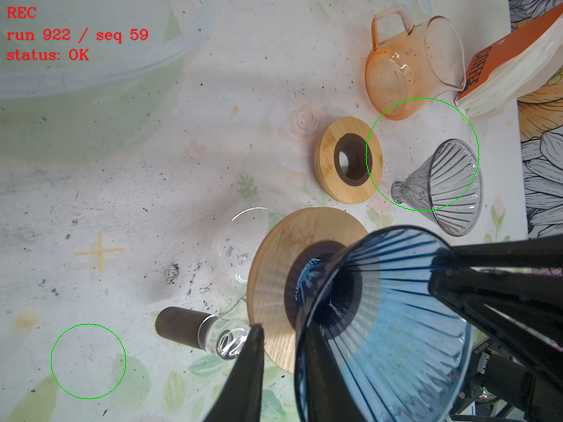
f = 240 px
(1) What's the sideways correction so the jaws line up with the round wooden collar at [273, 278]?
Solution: It comes to 6 mm left.
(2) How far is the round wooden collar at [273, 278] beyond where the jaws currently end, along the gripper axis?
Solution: Around 44 mm forward.
